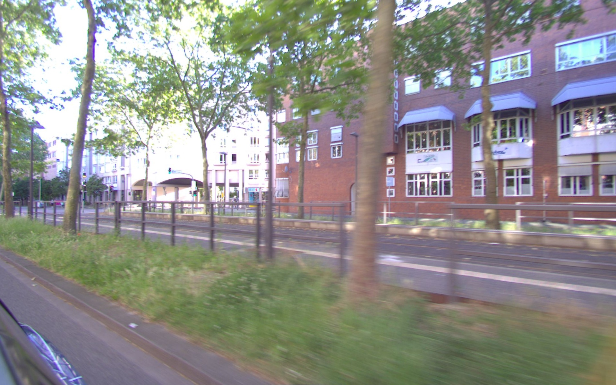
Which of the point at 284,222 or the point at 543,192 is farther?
the point at 543,192

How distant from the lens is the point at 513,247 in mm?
9165

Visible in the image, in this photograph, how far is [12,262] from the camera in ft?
22.9

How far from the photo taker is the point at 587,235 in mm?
9165

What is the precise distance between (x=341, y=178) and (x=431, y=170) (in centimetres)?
934

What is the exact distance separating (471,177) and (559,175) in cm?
557

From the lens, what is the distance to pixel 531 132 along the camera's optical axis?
23468 millimetres

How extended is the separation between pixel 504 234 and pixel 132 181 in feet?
215

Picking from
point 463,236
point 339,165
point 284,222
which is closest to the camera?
point 463,236

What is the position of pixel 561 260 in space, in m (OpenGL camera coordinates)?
(5.83, -1.51, -7.23)

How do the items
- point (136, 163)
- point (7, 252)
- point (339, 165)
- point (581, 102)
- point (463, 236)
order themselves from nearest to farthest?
1. point (463, 236)
2. point (7, 252)
3. point (581, 102)
4. point (339, 165)
5. point (136, 163)

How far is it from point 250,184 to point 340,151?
21.8 m

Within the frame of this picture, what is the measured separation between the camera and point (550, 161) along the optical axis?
22.8m

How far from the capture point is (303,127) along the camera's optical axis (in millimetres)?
18788

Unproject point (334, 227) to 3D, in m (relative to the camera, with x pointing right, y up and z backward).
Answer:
(1.40, -1.59, -14.40)

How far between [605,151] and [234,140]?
158 feet

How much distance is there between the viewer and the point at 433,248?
346 inches

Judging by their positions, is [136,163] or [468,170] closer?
[468,170]

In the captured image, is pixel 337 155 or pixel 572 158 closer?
pixel 572 158

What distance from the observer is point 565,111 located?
72.6ft

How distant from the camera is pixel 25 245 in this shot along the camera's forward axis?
27.4 feet

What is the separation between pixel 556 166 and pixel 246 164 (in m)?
42.5

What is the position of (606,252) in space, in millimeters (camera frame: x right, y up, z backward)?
(7958, -1554, -8398)
